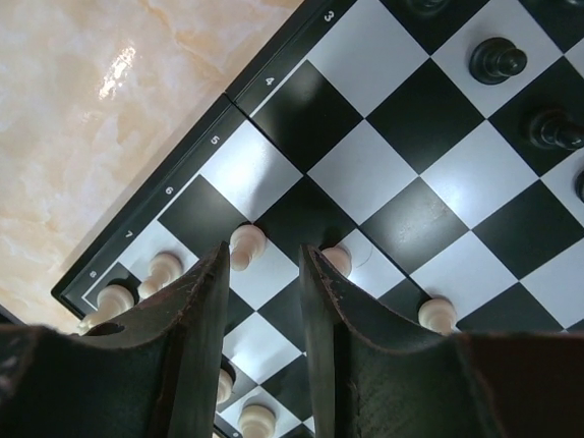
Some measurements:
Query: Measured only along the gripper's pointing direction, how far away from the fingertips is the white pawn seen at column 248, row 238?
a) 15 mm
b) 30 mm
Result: a
